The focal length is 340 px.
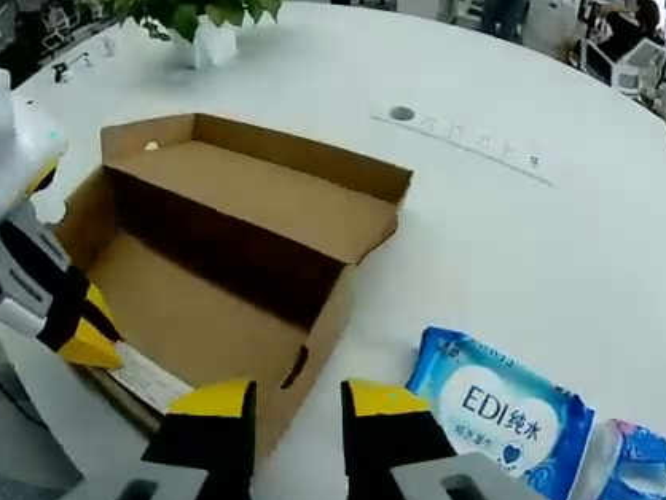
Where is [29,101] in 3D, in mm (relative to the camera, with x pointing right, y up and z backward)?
(-1037, 514, -714)

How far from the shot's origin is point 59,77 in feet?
2.470

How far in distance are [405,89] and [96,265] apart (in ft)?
1.769

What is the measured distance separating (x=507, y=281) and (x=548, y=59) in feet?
2.577

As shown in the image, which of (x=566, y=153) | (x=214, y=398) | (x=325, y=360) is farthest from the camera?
(x=566, y=153)

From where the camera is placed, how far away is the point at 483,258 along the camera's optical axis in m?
0.324

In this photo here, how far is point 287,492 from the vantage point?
0.205m

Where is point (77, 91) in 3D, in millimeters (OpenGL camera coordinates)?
(-704, 444, -658)

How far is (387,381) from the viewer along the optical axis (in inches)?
10.14

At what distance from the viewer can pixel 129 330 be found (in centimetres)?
27.8

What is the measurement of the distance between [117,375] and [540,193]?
1.618 feet

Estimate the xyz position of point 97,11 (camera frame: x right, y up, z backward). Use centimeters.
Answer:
(-386.7, 406.8, -354.4)

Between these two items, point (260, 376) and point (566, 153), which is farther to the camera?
point (566, 153)

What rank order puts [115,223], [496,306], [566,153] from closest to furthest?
1. [496,306]
2. [115,223]
3. [566,153]

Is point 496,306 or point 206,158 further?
point 206,158

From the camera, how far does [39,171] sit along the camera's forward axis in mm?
121

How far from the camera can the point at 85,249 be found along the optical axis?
0.304 meters

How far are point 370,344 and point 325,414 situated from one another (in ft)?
0.230

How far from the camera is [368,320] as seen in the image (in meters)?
0.290

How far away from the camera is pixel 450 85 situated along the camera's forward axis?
53.6 cm

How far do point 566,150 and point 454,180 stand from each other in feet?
0.816

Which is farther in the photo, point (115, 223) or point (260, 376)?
point (115, 223)

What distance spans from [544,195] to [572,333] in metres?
0.191
